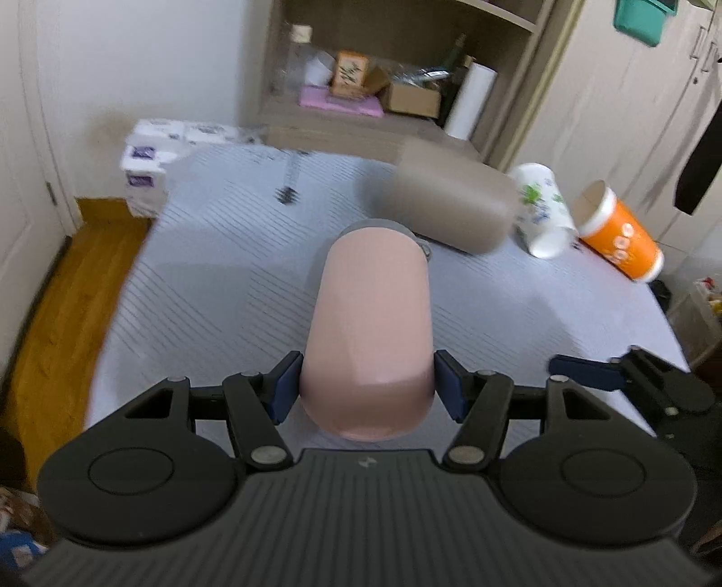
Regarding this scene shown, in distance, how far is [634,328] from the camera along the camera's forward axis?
29.2cm

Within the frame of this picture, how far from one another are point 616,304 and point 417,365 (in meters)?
0.325

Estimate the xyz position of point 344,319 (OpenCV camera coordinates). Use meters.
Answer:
(-0.008, 0.016, 0.136)

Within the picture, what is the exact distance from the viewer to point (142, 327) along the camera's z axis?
173 millimetres

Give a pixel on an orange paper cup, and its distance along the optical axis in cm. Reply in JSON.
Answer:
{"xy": [618, 235], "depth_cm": 31.8}

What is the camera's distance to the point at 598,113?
1.646 ft

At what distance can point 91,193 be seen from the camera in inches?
37.94

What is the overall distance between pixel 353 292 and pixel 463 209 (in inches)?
5.53

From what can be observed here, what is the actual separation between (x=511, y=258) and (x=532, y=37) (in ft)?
1.599

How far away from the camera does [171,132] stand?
67.1cm

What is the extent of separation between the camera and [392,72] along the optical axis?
726 millimetres

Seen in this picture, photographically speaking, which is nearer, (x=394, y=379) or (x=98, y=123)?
(x=394, y=379)

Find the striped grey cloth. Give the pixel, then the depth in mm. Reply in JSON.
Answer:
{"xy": [217, 289], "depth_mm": 206}

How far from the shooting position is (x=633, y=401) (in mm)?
149

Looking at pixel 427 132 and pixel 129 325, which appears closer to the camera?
pixel 129 325

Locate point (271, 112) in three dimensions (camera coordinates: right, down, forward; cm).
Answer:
(-18.5, -32.8, 58.8)

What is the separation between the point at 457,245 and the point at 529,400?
0.649 ft

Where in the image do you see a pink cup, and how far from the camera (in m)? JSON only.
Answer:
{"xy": [370, 330], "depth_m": 0.130}

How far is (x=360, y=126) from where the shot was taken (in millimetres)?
615

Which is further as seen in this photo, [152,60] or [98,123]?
[98,123]
